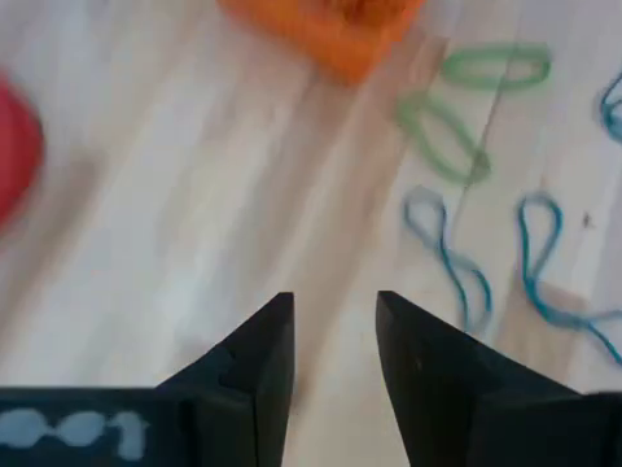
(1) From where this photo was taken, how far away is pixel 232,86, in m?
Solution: Around 0.293 metres
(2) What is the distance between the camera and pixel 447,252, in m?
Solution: Around 0.262 metres
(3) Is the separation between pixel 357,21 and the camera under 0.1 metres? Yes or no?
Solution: No
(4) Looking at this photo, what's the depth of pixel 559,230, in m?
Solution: Around 0.265 metres
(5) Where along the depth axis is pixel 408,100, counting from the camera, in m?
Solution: Around 0.291 metres
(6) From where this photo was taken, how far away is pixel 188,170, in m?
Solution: Around 0.276 metres
